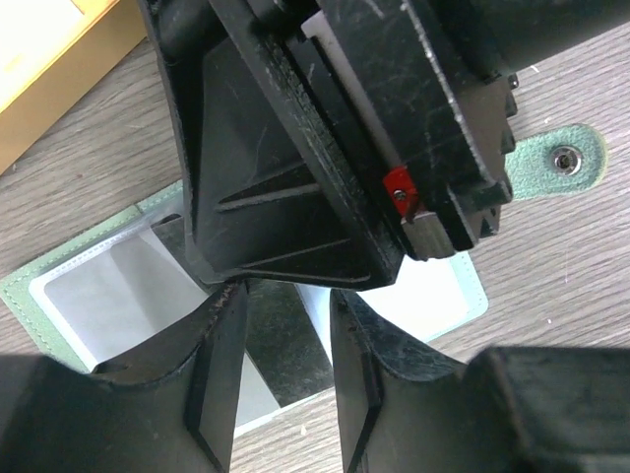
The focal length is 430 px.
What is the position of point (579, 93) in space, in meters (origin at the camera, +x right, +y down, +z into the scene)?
(0.100, -0.054, 0.165)

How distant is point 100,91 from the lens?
0.463 ft

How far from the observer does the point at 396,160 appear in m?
0.07

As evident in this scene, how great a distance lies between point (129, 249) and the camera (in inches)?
6.11

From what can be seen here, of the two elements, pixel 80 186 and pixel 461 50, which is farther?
pixel 80 186

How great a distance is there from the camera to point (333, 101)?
0.07 meters

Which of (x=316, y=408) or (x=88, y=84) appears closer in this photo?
(x=88, y=84)

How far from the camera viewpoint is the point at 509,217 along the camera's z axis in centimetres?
17.4

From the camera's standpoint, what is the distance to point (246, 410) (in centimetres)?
16.9

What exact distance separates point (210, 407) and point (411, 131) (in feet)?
0.21

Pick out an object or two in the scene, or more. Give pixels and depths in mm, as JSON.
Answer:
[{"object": "sage-green card holder", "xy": [103, 296], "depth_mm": 158}, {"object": "black credit card", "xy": [284, 340], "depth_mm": 163}]

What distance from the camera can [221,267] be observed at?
0.13 meters

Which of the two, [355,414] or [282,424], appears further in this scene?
[282,424]

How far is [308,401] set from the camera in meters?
0.18

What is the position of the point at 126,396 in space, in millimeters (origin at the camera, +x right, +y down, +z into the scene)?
(-20, 17, 43)

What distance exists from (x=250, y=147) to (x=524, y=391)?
3.22 inches

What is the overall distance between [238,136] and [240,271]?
0.04 metres

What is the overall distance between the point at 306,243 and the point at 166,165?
7.0 cm
